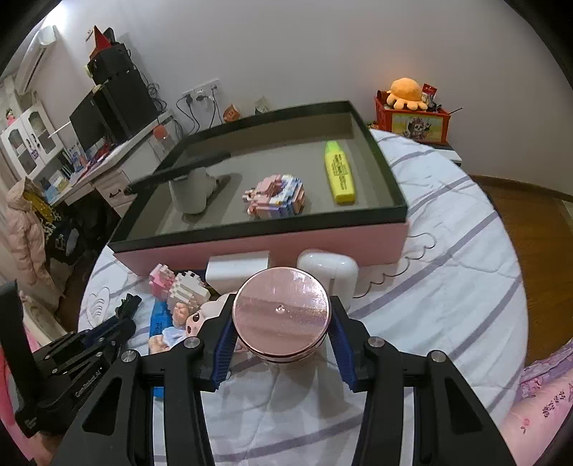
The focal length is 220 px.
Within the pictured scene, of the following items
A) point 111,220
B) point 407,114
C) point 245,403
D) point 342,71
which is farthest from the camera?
point 111,220

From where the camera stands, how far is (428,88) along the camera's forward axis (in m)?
0.683

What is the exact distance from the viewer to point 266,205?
202mm

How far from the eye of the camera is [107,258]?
0.266 meters

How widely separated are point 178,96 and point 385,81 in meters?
1.128

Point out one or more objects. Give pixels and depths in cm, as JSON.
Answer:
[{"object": "pink box", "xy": [322, 238], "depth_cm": 14.6}, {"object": "bed", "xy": [447, 258], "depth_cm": 14.7}, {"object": "round pink compact", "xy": [281, 314], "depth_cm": 9.7}, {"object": "white cup", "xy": [191, 193], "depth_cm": 23.2}, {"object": "yellow highlighter", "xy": [339, 172], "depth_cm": 22.1}]

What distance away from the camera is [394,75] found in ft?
2.385

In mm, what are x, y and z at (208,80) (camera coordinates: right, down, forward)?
(-393, -885, 893)

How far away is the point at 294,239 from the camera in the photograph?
149 mm

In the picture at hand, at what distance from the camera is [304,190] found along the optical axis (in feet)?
0.775

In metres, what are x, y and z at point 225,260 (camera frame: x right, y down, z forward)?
(-0.043, 0.011, 0.162)

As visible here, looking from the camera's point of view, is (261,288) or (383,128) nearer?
(261,288)

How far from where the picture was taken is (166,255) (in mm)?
180

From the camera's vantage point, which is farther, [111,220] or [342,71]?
[111,220]

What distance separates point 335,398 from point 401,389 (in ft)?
0.269

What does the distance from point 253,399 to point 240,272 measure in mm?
92

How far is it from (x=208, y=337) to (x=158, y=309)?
0.416 ft

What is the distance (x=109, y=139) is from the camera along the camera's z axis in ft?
3.404
